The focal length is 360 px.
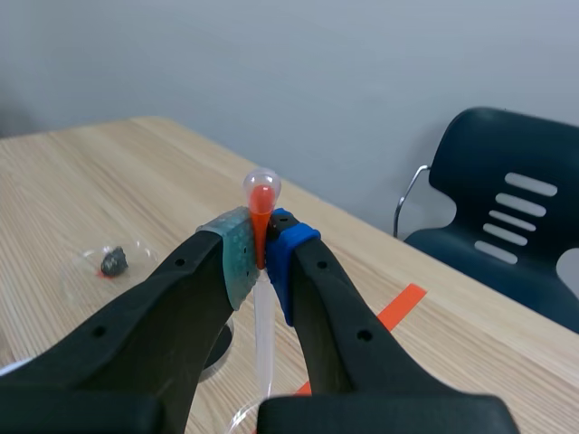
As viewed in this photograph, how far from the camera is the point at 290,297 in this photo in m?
0.104

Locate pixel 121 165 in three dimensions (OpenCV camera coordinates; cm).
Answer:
(-28.0, -8.0, 56.8)

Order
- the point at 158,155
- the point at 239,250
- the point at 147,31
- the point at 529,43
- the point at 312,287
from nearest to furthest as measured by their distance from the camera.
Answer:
the point at 312,287 → the point at 239,250 → the point at 158,155 → the point at 529,43 → the point at 147,31

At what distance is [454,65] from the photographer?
808 millimetres

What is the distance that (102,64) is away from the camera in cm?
97.6

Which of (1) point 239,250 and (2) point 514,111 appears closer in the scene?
(1) point 239,250

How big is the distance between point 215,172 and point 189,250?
0.515 meters

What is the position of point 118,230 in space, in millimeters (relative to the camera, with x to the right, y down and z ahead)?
(-215, 18, 426)

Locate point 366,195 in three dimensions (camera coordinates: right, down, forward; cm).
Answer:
(21.2, -5.9, 105.3)

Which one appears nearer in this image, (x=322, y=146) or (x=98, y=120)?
(x=322, y=146)

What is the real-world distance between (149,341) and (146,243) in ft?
1.237

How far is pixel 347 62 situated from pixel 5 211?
0.749m

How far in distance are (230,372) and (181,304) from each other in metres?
0.236

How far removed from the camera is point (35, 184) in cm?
49.4

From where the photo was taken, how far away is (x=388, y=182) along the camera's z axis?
1009 mm

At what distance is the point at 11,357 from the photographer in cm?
27.4

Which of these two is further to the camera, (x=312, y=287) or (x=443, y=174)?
(x=443, y=174)

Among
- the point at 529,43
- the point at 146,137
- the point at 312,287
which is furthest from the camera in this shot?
the point at 529,43

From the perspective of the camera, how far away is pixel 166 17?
0.873m

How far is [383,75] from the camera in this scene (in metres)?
0.862

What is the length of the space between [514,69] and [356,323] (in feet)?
3.043

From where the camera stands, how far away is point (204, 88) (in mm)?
971

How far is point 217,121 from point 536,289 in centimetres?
93.8
